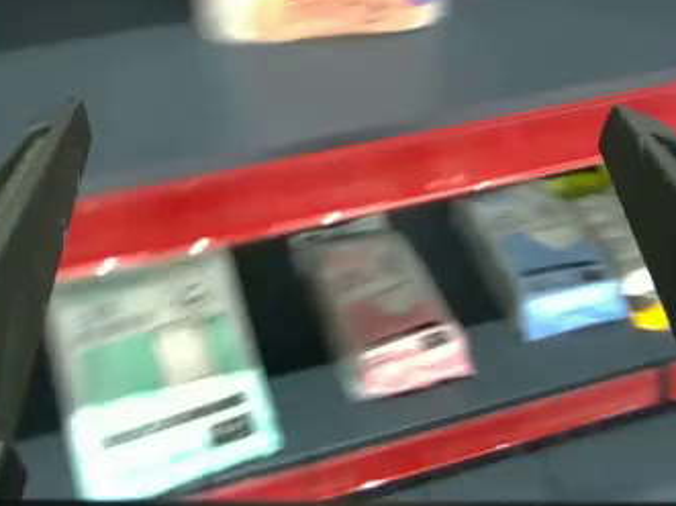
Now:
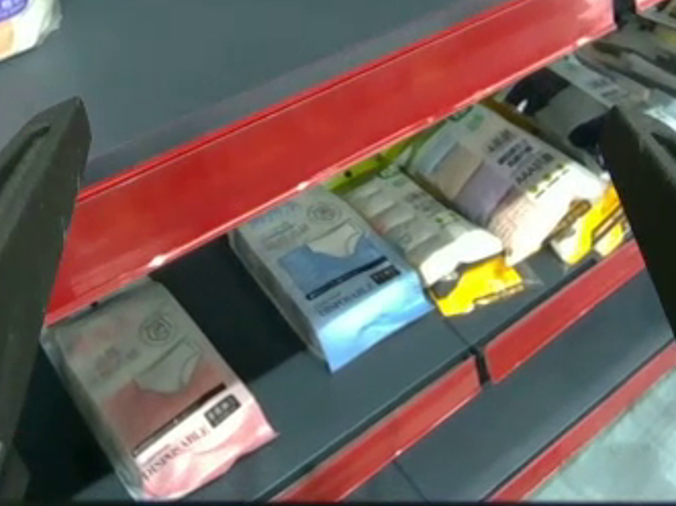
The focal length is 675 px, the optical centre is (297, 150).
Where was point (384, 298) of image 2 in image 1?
[586, 295]
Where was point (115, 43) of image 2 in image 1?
[484, 34]
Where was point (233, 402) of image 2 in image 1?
[443, 337]
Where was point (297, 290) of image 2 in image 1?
[511, 267]
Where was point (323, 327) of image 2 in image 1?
[529, 302]
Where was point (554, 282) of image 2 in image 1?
out of view
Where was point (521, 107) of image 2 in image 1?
out of view
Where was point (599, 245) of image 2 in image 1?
out of view
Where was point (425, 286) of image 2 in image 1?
[625, 296]
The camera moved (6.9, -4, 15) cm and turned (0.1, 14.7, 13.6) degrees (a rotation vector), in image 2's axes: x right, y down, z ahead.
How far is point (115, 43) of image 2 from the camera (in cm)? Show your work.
Same point in image 1: (484, 34)
Lens distortion: small
Corrected for the turn = (484, 34) rotated by (-0.1, -14.7, -13.6) degrees = (277, 19)
Parallax in x = 277 - 115 = 162 px
Pixels from centre = 277 - 297 = -20 px
Depth = (focal length × move right - pixels from centre × move ahead) / parallax = (675 × 6.9 - (-20) × 15) / 162 = (4657.5 - (-300)) / 162 = 4957.5 / 162 = 30.6 cm
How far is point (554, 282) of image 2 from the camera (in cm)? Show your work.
Same point in image 1: out of view, so can't triangulate
Depth by eye ≈ 70.2 cm
